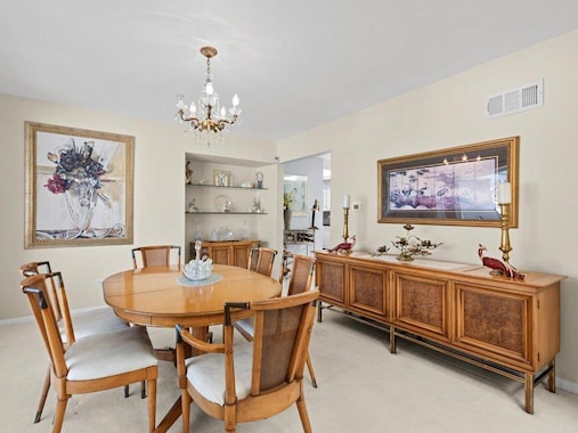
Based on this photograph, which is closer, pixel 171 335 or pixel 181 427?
pixel 181 427

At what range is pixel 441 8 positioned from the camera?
212 cm

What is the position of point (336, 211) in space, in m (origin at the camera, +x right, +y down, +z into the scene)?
(0.65, -0.07, 4.33)

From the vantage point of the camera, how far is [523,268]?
2.67 meters

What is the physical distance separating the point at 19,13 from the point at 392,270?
3.56 m

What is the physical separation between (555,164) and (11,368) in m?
4.67

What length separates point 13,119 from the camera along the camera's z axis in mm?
3227

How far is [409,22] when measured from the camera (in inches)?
88.1

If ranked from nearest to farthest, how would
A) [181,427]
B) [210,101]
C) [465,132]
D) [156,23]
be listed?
[181,427] → [156,23] → [210,101] → [465,132]

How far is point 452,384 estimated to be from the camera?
2.45 meters

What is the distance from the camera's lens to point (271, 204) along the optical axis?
5.72 metres

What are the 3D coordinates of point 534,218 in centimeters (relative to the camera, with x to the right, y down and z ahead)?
(195, 2, 263)

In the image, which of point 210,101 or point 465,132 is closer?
point 210,101

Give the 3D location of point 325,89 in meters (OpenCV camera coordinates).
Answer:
(0.38, -1.38, 3.34)

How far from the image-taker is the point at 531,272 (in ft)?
8.51

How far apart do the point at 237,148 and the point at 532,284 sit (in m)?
4.11

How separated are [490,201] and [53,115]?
4.84m

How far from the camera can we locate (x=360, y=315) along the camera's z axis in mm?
3267

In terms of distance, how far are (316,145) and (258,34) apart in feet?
8.24

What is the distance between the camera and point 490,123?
2.88 meters

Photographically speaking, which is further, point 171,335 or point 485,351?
point 171,335

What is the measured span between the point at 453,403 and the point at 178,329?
1957 millimetres

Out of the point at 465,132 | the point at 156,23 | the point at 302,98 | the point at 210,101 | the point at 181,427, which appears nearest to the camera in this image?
the point at 181,427
